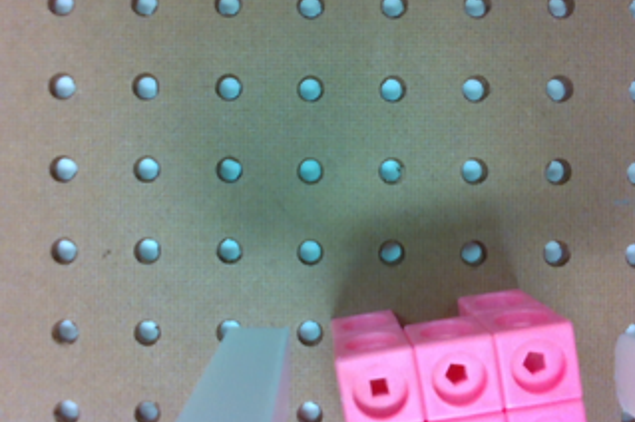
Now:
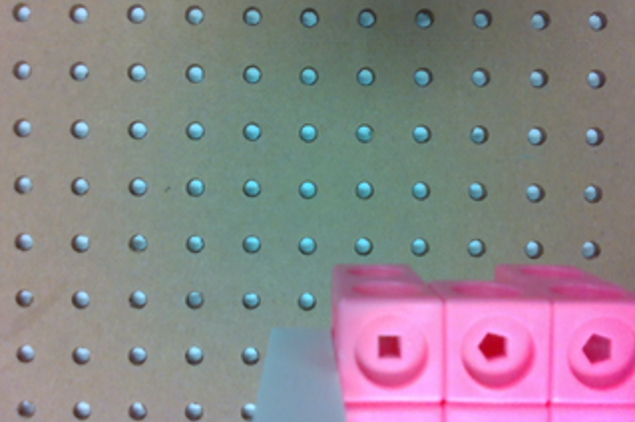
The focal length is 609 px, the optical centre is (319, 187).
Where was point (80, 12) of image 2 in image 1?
out of view
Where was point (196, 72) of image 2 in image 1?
[147, 85]
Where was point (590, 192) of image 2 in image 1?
out of view
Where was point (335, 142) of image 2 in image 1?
[349, 183]
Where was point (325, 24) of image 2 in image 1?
[333, 14]
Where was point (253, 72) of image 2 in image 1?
[230, 84]
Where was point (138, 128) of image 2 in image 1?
[64, 166]
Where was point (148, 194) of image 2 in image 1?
[79, 261]
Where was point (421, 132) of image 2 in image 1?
[472, 168]
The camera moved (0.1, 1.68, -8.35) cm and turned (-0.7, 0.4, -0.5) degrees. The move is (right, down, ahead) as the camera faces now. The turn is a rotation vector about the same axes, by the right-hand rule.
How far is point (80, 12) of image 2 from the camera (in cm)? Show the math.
Match in image 1: out of view, so can't triangulate
Estimated depth ~ 26.9 cm
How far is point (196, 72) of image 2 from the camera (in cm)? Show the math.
Match in image 1: (147, 85)
Lens distortion: small
With the camera's turn undone = (147, 85) rotated by (0.7, -0.4, 0.5) degrees = (143, 76)
Shift in x = 143 - 196 = -53 px
Pixels from centre = 143 - 319 = -176 px
Depth = (focal length * move right - pixels from centre * move ahead) / shift = (609 * 0.1 - (-176) * (-8.35)) / (-53) = (60.9 - 1469.6) / (-53) = -1408.7 / (-53) = 26.6 cm
